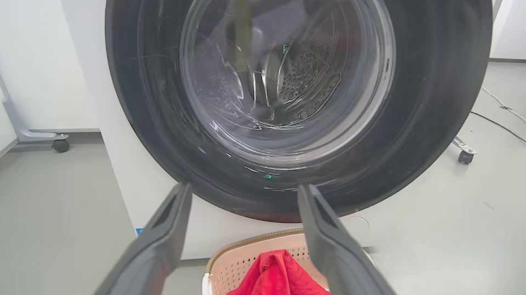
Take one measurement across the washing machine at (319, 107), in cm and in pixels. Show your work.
True span ≈ 52.4 cm
Opposite edges: (96, 107), (471, 107)
Span in pixels = 471 - 96 = 375 px
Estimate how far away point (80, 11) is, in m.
0.350
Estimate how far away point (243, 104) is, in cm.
47.2
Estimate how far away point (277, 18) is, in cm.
39.4
